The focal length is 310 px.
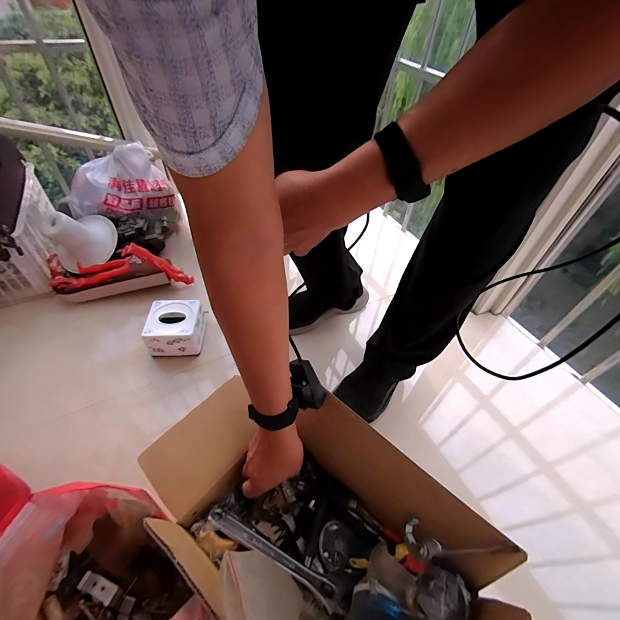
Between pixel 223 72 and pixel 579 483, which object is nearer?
pixel 223 72

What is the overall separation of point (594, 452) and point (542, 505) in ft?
1.090

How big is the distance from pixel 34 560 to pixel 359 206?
23.94 inches

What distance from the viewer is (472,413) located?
1.158m

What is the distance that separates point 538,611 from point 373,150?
166.1 centimetres

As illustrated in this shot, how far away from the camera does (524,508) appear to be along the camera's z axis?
107.2cm

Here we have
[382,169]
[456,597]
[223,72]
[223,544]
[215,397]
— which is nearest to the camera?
[223,72]

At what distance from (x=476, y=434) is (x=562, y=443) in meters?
0.315

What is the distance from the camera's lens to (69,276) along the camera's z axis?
2.518 feet

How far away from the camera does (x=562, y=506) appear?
0.939 meters

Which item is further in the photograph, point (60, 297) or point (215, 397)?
point (60, 297)

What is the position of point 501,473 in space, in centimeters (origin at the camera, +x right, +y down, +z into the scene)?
(69.7, 59.6, 113.4)

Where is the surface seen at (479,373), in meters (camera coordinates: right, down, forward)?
(0.584, 0.218, 1.071)

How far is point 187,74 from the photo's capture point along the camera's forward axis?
165 millimetres

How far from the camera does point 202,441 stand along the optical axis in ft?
1.581

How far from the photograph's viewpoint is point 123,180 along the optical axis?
862 millimetres

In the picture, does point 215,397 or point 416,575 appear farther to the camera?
point 215,397

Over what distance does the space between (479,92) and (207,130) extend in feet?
0.649

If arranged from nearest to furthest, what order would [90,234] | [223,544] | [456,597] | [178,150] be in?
[178,150] < [456,597] < [223,544] < [90,234]

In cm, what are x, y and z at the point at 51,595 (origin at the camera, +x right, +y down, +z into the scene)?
(-35.2, 38.9, 42.4)

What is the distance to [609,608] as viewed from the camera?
962 mm

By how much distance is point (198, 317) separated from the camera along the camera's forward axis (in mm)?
704

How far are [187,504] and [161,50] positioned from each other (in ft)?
1.630
